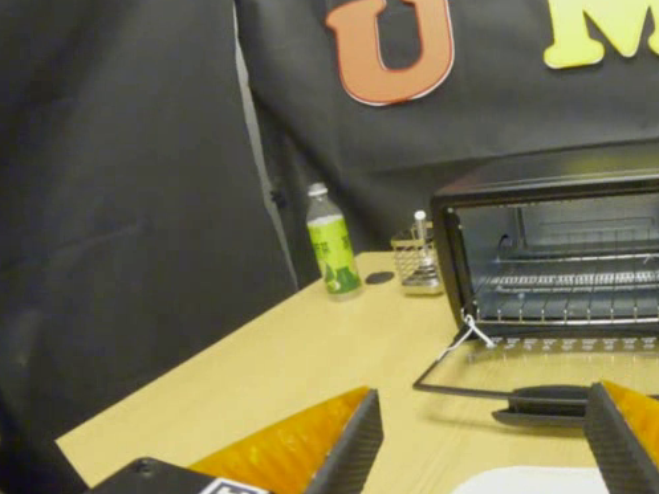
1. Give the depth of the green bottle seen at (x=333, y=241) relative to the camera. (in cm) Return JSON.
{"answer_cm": 65.3}
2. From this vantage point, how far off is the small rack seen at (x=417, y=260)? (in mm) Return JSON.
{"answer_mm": 599}
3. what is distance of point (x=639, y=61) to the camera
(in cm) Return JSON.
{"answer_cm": 55.1}
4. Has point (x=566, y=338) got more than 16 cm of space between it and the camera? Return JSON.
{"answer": true}
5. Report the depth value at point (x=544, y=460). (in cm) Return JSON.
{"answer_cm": 25.6}
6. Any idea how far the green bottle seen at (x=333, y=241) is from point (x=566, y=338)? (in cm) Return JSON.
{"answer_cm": 37.6}
